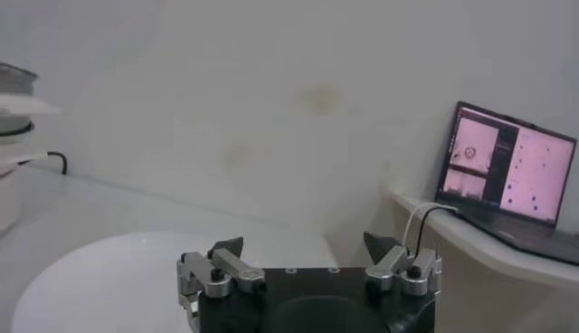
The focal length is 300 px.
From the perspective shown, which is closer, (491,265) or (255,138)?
(491,265)

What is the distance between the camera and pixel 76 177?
0.665m

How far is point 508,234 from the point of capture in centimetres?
54.4

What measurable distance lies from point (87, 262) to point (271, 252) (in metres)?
0.307

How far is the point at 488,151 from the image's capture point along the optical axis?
745 millimetres

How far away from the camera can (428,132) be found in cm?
73.7

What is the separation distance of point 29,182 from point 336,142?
649mm

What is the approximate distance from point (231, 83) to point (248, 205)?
0.287 m

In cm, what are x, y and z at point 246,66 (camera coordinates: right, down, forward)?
(-10.1, -23.4, 66.1)

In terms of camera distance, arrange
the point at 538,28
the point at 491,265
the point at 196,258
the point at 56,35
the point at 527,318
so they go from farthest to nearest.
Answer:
the point at 527,318 > the point at 538,28 > the point at 56,35 > the point at 491,265 > the point at 196,258

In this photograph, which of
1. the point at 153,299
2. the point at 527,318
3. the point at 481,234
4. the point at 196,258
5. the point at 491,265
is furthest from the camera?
the point at 527,318

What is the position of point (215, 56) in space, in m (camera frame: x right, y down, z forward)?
(-0.167, -0.253, 0.652)

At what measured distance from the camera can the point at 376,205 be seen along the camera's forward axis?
0.759 metres

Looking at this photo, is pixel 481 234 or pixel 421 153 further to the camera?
pixel 421 153

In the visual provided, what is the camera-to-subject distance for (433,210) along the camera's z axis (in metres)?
0.616

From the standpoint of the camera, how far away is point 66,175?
0.665 m

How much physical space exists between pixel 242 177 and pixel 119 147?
28.1 cm

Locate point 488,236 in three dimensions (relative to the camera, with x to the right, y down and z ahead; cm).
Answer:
(35.4, 11.6, 53.3)

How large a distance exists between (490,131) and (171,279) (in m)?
0.789

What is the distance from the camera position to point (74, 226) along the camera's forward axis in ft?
1.573

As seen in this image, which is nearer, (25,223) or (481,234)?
(25,223)

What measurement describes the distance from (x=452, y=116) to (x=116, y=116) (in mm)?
793

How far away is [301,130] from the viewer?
702 millimetres
